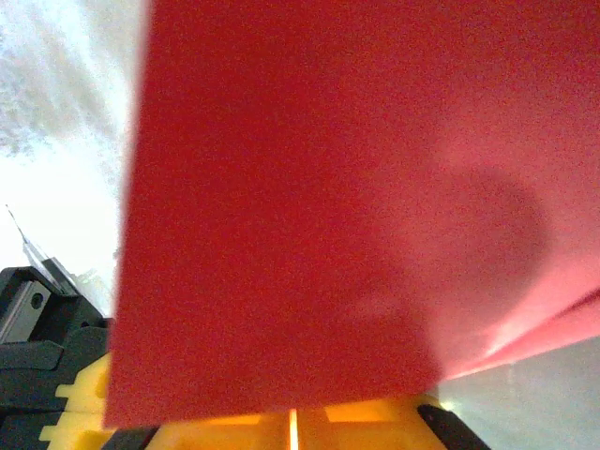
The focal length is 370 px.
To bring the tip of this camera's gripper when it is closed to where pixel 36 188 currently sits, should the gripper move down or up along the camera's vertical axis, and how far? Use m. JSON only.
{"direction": "up", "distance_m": 0.069}

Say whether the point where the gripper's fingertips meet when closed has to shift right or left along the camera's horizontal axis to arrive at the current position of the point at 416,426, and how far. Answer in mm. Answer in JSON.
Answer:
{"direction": "right", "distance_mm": 18}

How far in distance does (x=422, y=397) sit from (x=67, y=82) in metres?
0.15

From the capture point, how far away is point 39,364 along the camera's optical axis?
109mm

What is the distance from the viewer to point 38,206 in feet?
1.11

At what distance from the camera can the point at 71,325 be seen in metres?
0.14

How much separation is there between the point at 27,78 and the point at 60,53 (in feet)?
0.21

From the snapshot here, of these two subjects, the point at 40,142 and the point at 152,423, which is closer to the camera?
the point at 152,423

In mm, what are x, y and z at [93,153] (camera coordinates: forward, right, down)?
(146, -83, -30)

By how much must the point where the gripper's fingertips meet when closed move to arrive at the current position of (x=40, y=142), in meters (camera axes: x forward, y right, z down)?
(0.115, -0.149, -0.085)

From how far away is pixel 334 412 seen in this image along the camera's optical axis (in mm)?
63

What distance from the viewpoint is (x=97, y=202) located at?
17.5 cm

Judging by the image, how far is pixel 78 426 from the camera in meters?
0.10

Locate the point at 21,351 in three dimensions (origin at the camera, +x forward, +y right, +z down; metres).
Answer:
(0.111, -0.085, 0.037)

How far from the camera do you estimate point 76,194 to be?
0.20 meters

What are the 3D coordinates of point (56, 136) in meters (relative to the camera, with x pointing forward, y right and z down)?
(0.177, -0.118, -0.045)

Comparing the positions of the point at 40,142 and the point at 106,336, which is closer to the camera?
the point at 106,336

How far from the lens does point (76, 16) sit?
10.3 centimetres

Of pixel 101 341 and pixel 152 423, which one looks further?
pixel 101 341

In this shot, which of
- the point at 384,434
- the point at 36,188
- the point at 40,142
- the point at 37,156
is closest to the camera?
the point at 384,434

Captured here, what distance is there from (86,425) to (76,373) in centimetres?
1.6

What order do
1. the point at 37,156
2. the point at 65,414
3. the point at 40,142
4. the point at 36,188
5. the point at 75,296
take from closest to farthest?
1. the point at 65,414
2. the point at 75,296
3. the point at 40,142
4. the point at 37,156
5. the point at 36,188

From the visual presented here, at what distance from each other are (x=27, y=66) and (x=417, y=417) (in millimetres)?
199

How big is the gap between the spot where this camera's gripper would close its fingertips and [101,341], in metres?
0.07

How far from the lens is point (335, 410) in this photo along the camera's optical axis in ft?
0.21

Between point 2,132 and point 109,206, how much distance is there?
0.723 ft
